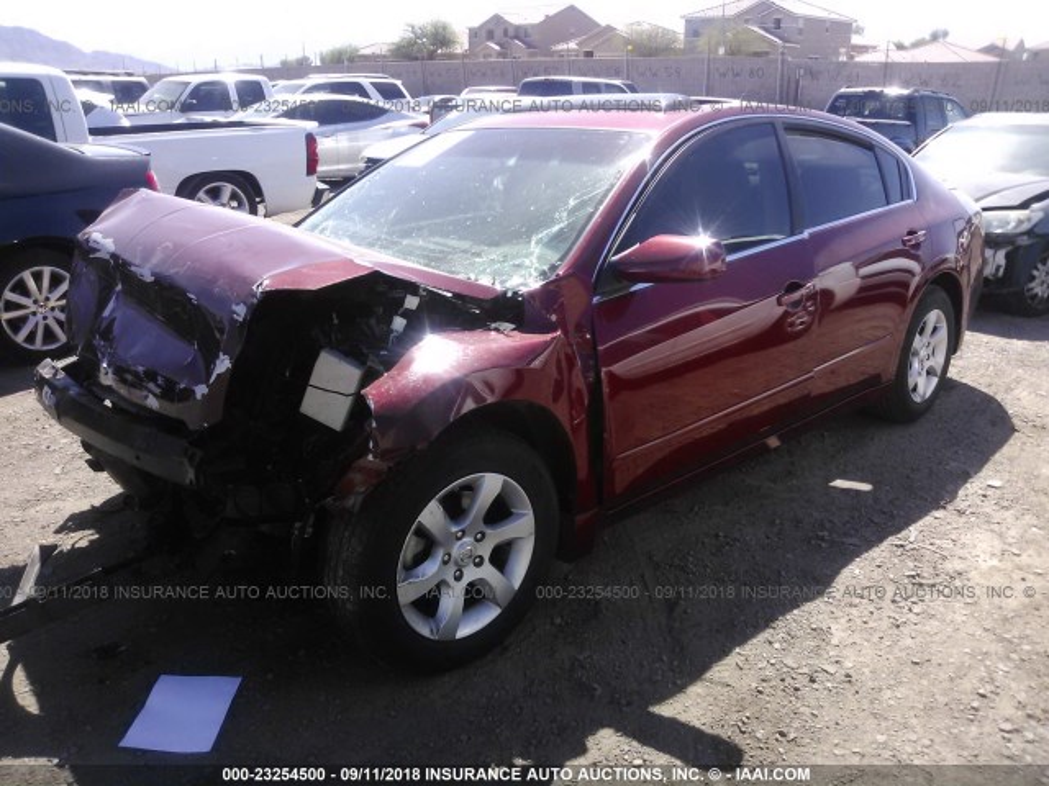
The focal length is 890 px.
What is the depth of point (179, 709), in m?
2.684
